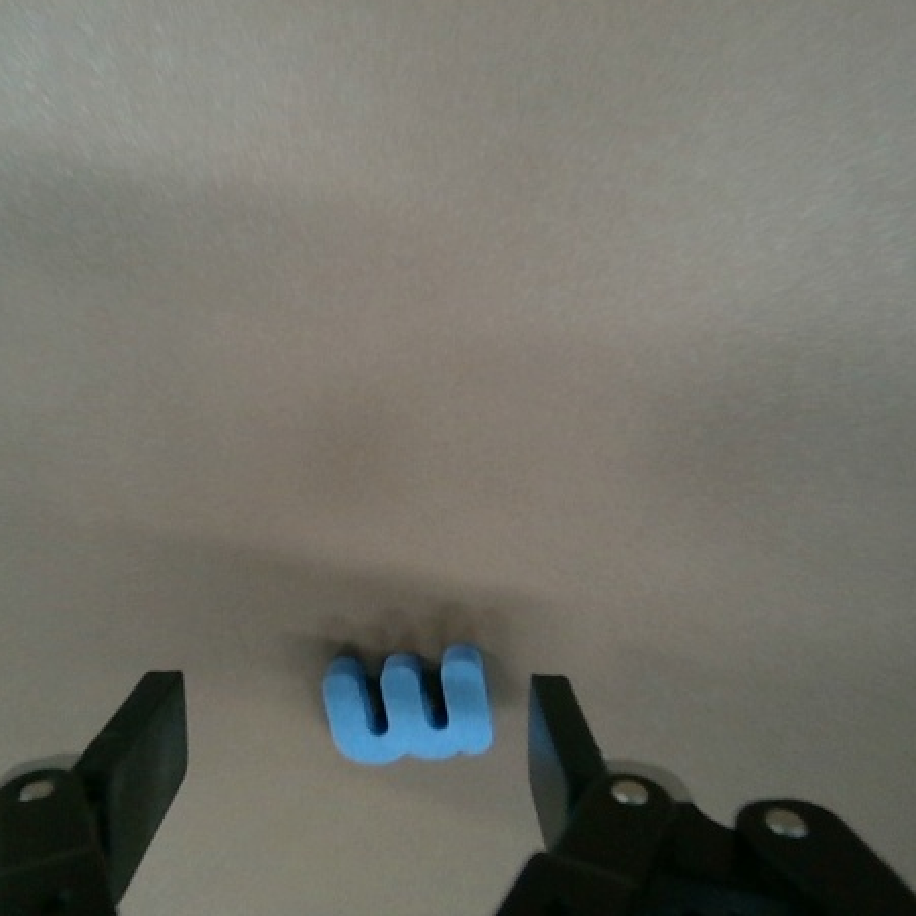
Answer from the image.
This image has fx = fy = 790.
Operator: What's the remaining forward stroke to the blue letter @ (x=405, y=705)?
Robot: 0.6cm
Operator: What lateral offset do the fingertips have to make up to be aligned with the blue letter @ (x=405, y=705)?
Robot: Right: 1.0cm
